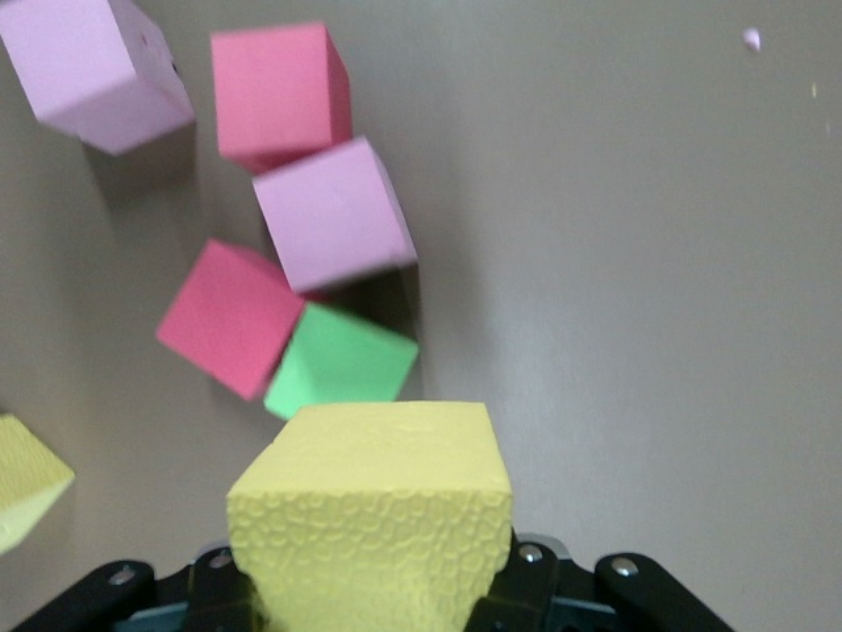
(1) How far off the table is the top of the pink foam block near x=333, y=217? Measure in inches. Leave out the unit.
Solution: 2.4
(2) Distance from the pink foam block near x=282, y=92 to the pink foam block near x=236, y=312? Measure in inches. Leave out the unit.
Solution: 4.4
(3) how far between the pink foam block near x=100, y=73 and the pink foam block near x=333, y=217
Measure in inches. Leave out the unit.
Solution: 5.6
